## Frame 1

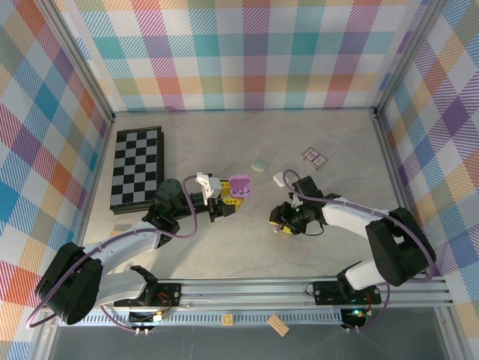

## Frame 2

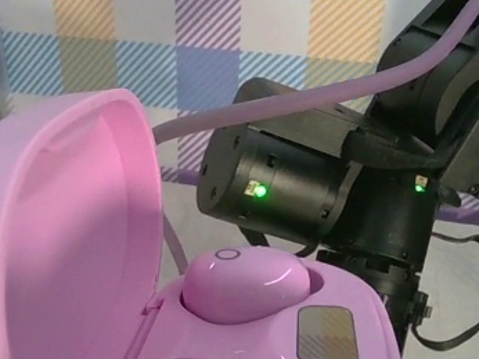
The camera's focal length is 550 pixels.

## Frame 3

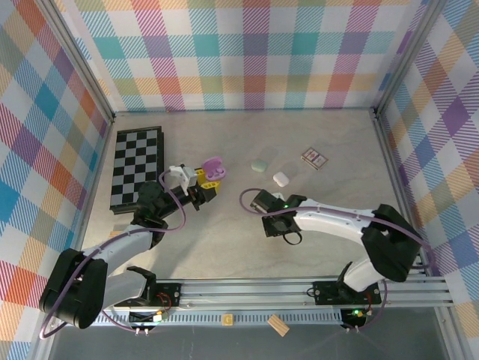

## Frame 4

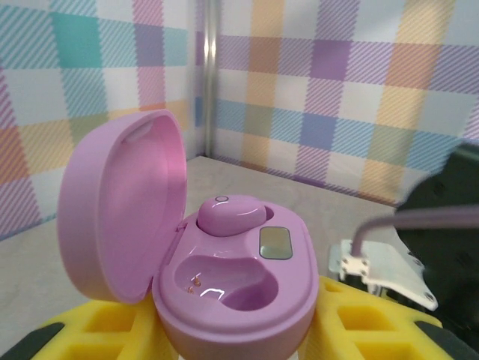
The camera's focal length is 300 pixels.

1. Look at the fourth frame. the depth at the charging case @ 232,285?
7.1 centimetres
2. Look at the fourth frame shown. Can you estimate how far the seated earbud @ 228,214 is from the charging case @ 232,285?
2.0 centimetres
